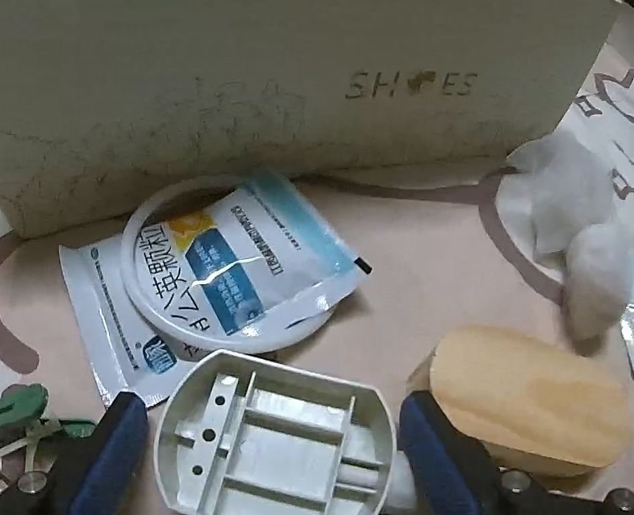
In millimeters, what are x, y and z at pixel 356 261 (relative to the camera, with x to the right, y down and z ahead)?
(14, 1, 144)

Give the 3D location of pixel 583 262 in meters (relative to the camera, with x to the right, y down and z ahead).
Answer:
(0.115, 0.000, 0.150)

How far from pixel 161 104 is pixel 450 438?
129mm

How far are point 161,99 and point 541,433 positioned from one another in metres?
0.160

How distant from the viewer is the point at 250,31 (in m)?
0.109

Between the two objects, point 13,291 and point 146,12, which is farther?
point 13,291

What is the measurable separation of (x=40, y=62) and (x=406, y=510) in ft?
0.555

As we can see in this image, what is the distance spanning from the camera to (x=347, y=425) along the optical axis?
117 millimetres

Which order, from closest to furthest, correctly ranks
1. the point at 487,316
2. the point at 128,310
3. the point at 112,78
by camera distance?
the point at 112,78 → the point at 128,310 → the point at 487,316

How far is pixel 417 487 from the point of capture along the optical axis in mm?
106

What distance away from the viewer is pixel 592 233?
0.152 m

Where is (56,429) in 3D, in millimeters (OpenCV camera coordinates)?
(-80, 53, 101)

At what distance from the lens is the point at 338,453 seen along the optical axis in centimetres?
11.2

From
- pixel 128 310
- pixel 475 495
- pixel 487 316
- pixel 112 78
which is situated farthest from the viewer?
pixel 487 316

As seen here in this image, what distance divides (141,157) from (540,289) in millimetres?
176

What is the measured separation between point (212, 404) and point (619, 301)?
16.4cm

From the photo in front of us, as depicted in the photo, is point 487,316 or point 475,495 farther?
point 487,316

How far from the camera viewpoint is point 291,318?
0.442 feet

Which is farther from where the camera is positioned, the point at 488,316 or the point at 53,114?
the point at 488,316

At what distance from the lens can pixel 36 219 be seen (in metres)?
0.139

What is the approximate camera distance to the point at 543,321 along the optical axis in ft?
0.535

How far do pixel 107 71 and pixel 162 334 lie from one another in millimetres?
86

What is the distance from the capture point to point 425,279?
164mm
